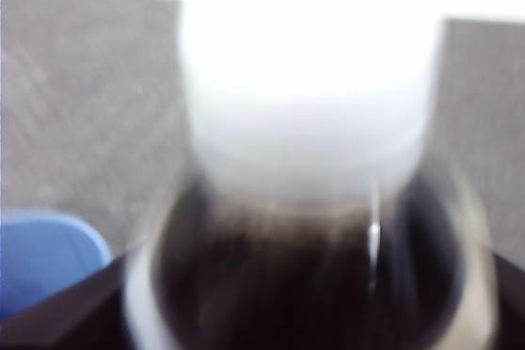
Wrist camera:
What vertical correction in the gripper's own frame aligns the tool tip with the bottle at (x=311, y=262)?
You'd move 11.2 centimeters down.
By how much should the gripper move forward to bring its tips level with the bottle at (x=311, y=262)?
Around 12.6 centimeters to go.
